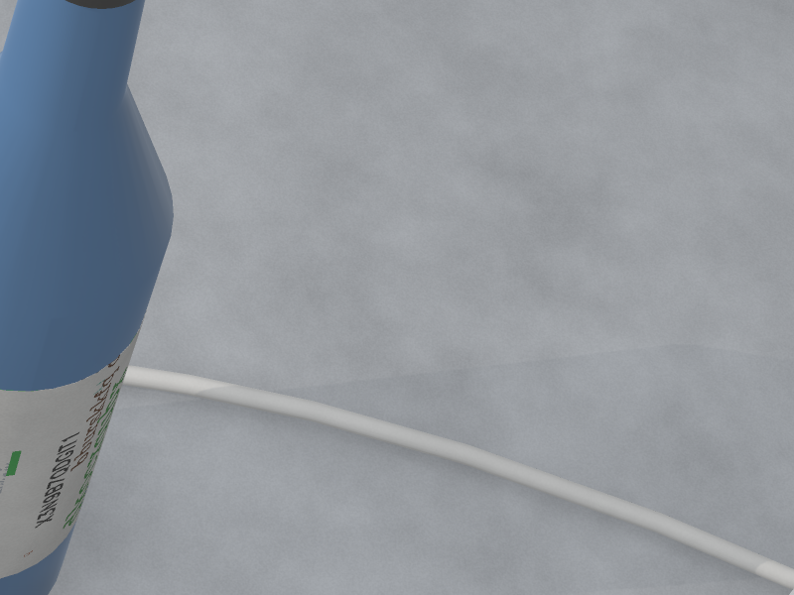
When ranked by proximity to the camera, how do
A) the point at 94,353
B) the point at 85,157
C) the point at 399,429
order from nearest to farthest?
1. the point at 85,157
2. the point at 94,353
3. the point at 399,429

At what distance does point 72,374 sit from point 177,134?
26.2 centimetres

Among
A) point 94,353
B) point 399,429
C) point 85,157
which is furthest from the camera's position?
point 399,429

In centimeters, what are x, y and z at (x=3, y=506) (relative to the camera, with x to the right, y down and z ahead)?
(-11.2, 6.0, 79.8)

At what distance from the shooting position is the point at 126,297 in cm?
72.9

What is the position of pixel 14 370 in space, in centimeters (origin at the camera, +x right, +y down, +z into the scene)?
(-10.1, 1.9, 73.7)

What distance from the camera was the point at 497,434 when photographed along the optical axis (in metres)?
0.96

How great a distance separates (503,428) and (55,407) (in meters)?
0.24

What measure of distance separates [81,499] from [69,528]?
13 mm

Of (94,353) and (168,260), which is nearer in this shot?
(94,353)

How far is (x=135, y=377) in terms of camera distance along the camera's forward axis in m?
0.93

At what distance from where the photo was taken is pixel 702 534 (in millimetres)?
951

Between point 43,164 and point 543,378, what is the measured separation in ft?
1.06

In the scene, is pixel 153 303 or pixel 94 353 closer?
pixel 94 353

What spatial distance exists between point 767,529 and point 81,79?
0.38 metres

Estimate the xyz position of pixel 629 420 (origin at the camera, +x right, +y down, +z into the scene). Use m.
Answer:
(0.082, 0.043, 0.978)

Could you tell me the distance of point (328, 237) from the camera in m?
0.99

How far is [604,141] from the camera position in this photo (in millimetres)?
1047

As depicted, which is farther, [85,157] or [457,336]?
[457,336]

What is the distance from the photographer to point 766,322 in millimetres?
1018

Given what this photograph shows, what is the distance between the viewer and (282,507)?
36.34 inches

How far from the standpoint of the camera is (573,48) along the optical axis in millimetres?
1069

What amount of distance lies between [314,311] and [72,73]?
0.31 m
